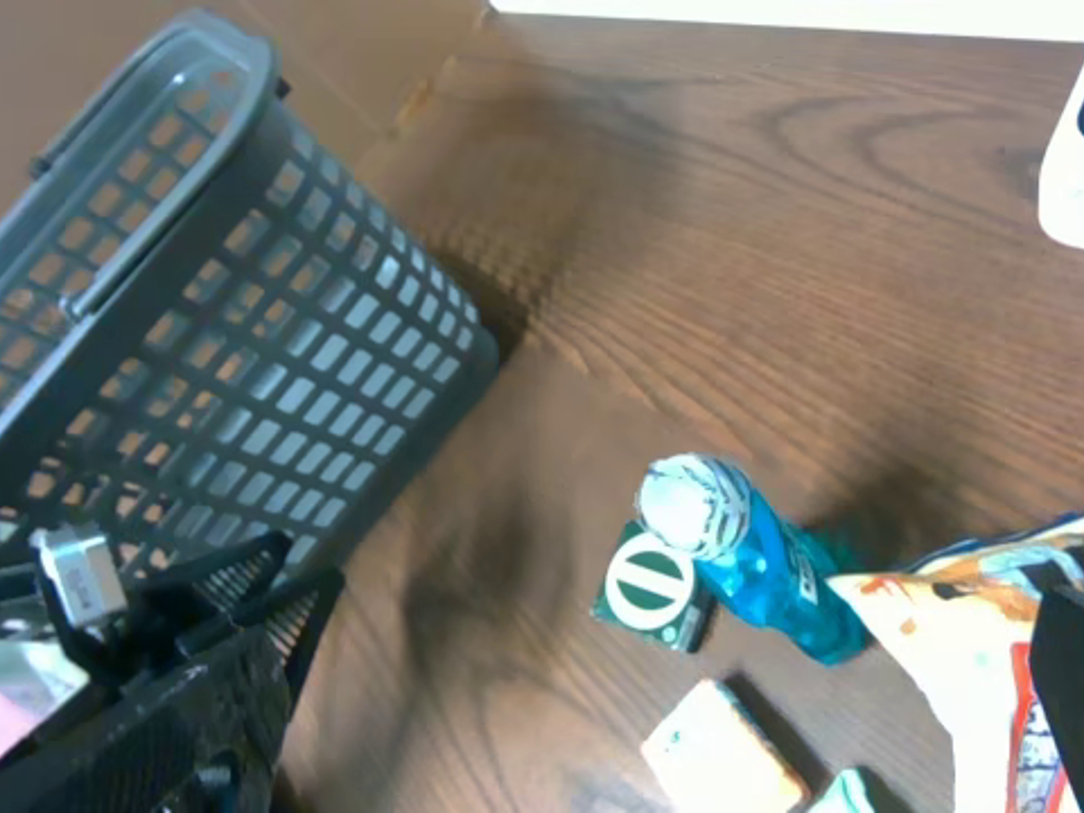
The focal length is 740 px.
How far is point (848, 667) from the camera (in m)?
0.380
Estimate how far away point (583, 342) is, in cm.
57.7
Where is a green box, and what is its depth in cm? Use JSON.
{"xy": [656, 599], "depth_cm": 42.3}
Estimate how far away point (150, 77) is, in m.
0.557
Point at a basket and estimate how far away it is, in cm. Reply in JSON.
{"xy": [208, 351], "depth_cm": 44.5}
